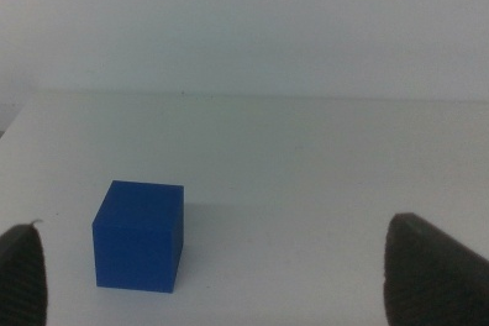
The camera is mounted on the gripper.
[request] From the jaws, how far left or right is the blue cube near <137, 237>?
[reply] Close to 4.0 cm to the left.
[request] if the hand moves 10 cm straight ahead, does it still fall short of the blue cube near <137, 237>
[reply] yes
